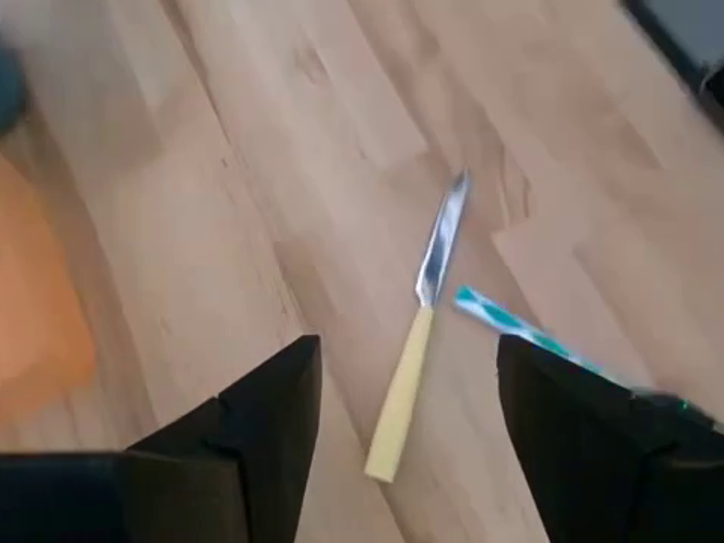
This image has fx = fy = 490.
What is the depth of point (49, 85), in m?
0.388
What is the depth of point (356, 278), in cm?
33.4
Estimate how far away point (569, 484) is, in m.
0.077
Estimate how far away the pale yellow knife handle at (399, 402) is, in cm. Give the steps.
Real size ≈ 11.1 cm
Edge pixels: (376, 479), (429, 307)
Apparent size = √((429 - 376)² + (479 - 307)²) = 180 px
Depth = focal length × real size / apparent size = 490 × 11.1 / 180 = 30.2 cm
